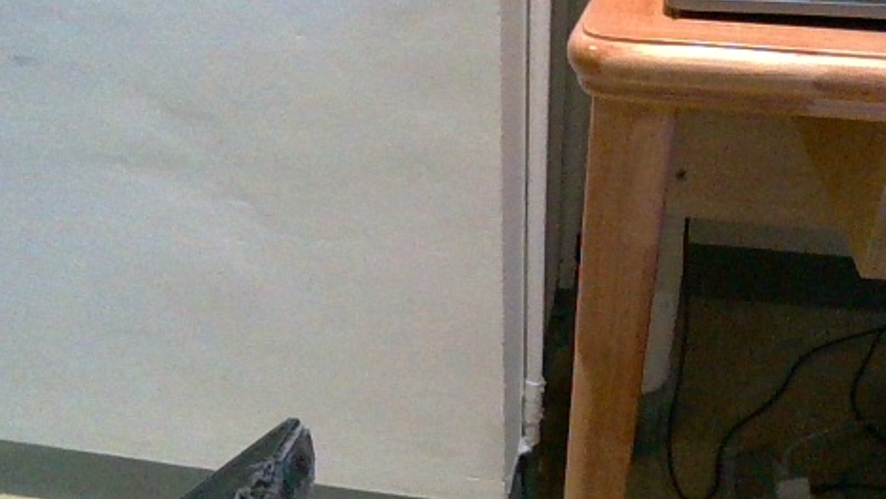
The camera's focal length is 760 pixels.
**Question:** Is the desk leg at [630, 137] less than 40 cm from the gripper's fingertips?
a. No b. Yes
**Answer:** b

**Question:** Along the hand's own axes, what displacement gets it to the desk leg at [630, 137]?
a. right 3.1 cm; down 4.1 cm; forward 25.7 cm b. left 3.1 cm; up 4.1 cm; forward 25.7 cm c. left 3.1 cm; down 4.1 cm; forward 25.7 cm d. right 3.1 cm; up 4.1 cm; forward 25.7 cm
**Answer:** a

